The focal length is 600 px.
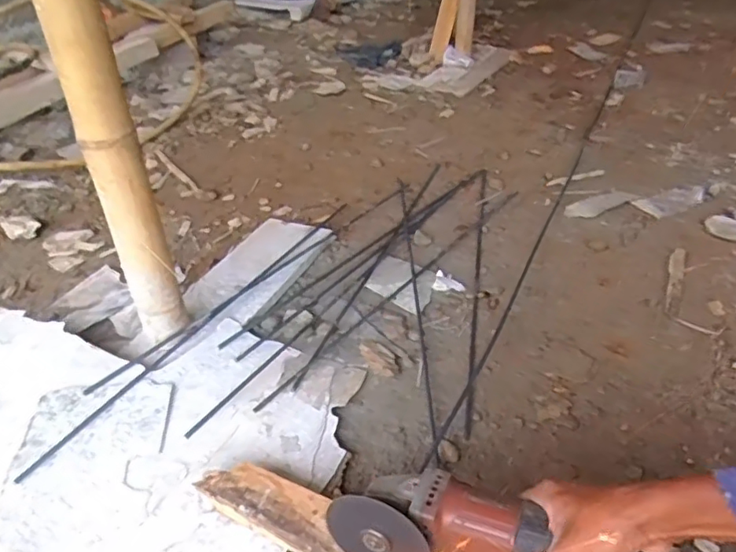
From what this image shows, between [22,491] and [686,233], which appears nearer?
[22,491]

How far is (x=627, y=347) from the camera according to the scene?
926 mm

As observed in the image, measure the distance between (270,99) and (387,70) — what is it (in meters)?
0.424

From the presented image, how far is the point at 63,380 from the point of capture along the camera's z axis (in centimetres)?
80.2

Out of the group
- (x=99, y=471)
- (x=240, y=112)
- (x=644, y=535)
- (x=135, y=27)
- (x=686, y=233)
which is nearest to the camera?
(x=644, y=535)

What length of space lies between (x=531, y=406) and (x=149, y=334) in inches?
22.39

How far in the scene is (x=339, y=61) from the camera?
6.618 ft

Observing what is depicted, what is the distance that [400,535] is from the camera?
531 millimetres

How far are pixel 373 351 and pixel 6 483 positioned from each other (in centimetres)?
49.0

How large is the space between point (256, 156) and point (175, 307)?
2.182 ft

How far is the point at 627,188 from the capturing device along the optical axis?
4.220ft

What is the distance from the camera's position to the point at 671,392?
2.791ft

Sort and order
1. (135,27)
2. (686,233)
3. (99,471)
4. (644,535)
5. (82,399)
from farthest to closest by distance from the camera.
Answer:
(135,27)
(686,233)
(82,399)
(99,471)
(644,535)

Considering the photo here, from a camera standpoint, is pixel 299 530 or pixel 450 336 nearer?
pixel 299 530

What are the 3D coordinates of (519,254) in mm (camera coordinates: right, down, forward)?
(282, -40, 1109)

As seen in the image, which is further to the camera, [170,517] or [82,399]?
[82,399]

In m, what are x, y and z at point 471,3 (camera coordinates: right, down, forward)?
(0.322, -0.848, 1.853)

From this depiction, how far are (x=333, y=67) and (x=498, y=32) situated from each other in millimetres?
737

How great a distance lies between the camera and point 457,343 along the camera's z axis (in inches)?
36.76

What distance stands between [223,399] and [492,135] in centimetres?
103.3

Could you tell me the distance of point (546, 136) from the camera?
5.053 feet

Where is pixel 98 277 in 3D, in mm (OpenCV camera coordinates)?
(-492, 4, 1088)

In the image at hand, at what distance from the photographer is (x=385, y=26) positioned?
2434 millimetres
